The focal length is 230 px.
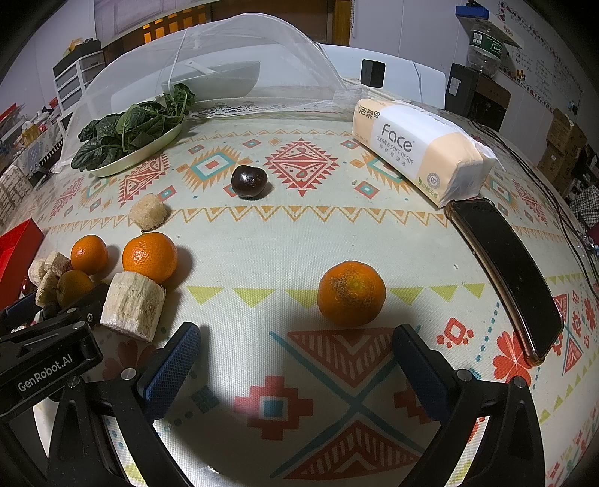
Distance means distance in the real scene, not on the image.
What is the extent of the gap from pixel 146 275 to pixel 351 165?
0.201 meters

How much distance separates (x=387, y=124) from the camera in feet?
0.594

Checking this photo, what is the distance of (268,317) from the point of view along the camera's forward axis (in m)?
0.121

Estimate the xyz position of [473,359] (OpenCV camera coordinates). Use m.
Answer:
(0.108, 0.062, 0.099)

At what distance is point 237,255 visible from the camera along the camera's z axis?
14.5cm

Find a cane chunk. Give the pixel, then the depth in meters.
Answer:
(133, 305), 0.091 meters

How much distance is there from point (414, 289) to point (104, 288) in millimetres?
198

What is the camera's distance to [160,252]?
113 mm

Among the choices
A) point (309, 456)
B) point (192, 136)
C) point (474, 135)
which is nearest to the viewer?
point (309, 456)

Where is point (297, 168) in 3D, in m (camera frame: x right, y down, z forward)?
(0.001, -0.084, 0.205)

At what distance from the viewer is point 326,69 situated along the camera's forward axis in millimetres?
248

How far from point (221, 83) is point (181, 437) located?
0.407 meters

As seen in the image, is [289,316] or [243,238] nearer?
[289,316]

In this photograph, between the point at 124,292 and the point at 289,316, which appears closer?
the point at 124,292

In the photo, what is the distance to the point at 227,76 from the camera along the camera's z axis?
0.851ft

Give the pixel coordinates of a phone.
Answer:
(505, 270)

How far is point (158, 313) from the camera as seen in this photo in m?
0.110

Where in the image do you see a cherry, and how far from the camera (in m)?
(248, 181), 0.165 m

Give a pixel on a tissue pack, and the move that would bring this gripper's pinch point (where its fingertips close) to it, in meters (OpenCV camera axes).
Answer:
(419, 146), offset (0.104, -0.131, 0.029)

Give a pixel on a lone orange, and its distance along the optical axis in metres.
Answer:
[351, 293], 0.098 metres

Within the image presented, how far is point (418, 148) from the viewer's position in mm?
160

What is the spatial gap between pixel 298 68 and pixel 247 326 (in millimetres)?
356
